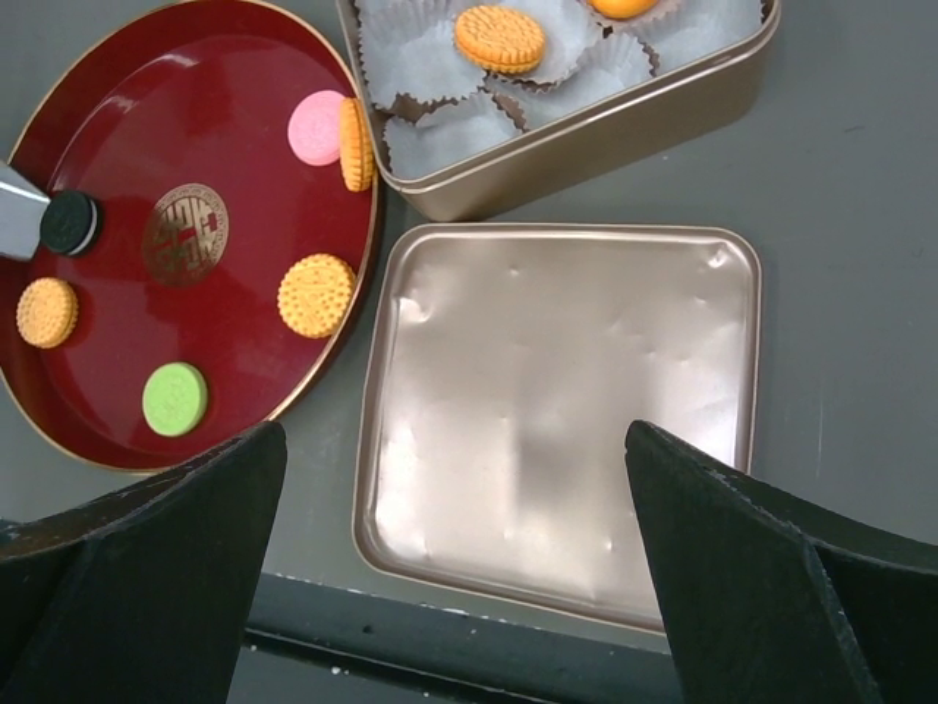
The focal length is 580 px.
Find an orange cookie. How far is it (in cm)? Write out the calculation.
Position in the image: (496, 37)
Edge pixels: (456, 39), (545, 39)
Size in the image = 545 - 456 = 89 px
Physical size ≈ 4.7 cm
Distance from the camera = focal length · physical size / size in the image = 580 · 4.7 / 89 = 30.6 cm
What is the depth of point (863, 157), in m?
0.26
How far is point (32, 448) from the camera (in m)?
0.39
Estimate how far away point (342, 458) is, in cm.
32.3
